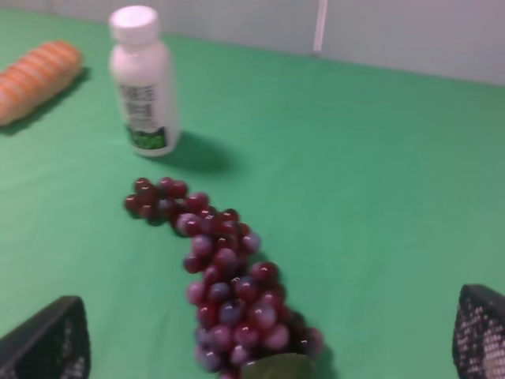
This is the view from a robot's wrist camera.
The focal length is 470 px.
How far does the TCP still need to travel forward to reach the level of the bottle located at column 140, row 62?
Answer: 34.2 cm
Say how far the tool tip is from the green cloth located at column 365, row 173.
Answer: 41.7 cm
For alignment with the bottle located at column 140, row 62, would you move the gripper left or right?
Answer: left
